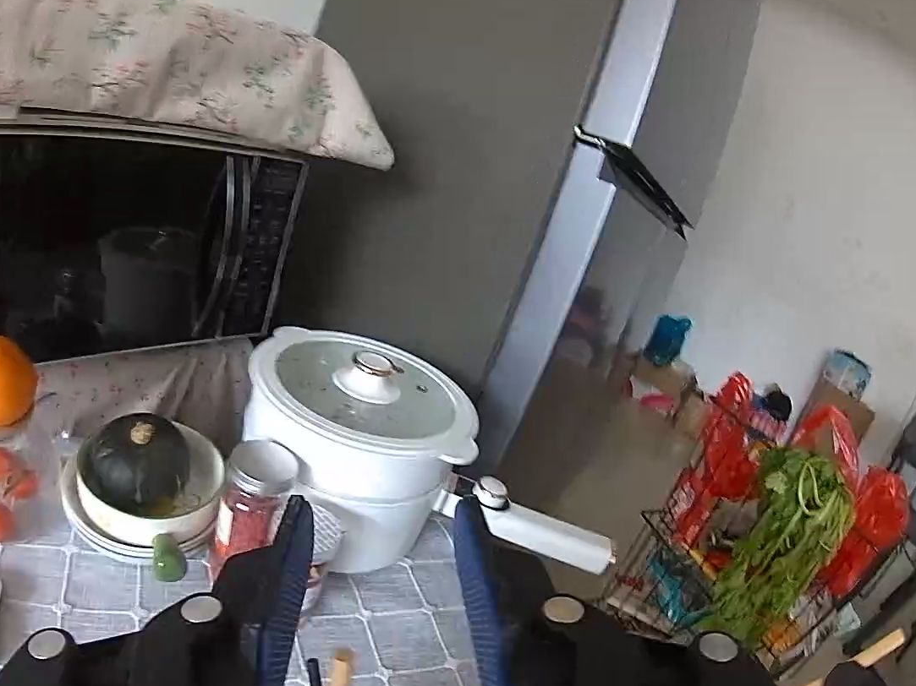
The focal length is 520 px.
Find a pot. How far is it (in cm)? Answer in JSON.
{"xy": [360, 441], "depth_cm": 43.7}
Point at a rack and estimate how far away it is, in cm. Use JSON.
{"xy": [660, 525], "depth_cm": 62.0}
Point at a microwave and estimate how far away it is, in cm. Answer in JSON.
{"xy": [85, 247], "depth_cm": 44.9}
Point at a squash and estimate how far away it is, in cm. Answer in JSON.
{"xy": [138, 455], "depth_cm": 43.6}
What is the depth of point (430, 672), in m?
0.442
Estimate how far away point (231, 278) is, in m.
0.611
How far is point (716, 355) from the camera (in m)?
2.352
